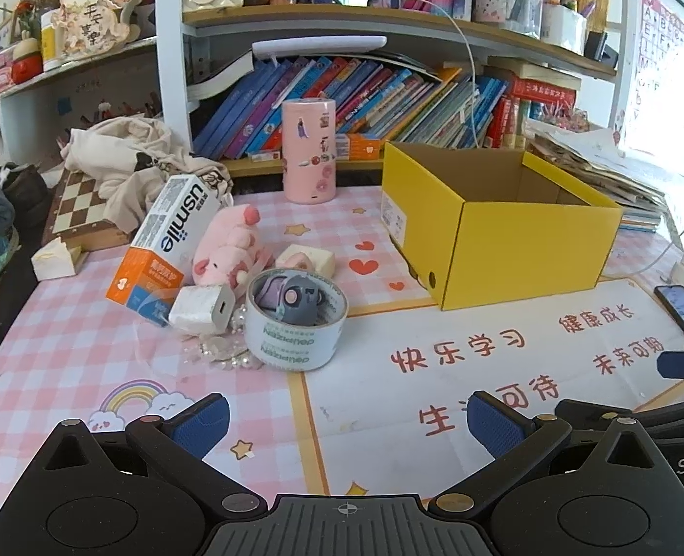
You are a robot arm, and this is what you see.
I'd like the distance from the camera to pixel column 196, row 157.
21.1 in

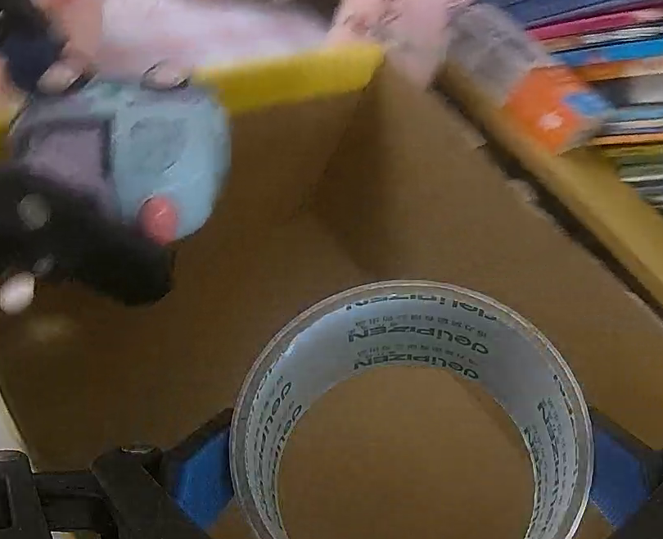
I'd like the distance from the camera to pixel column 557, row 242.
10.0 in

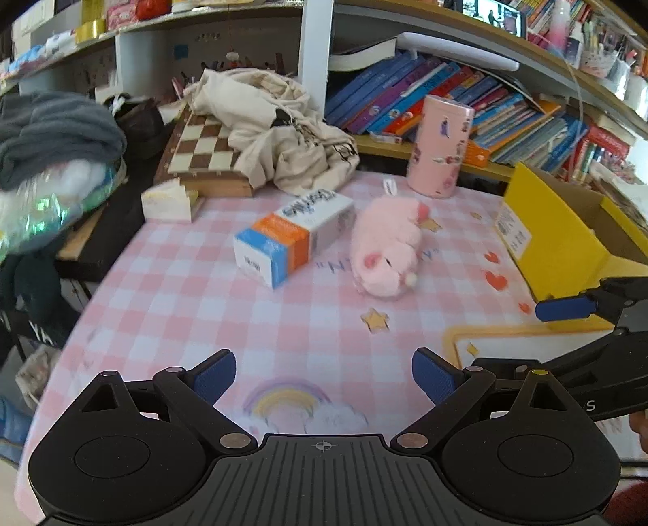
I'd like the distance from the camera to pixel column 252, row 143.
13.6 in

